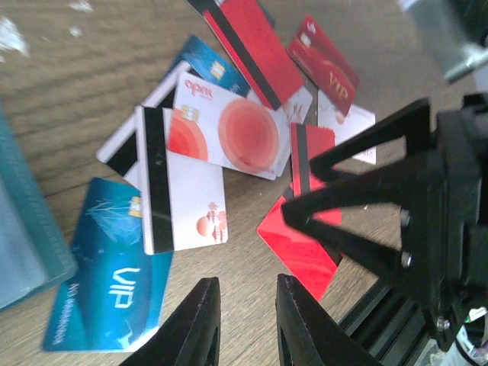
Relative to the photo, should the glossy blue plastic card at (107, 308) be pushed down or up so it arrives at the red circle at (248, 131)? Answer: up
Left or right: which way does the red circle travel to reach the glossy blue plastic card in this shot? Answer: left
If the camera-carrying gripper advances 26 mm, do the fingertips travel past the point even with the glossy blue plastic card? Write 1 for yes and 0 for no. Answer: 0
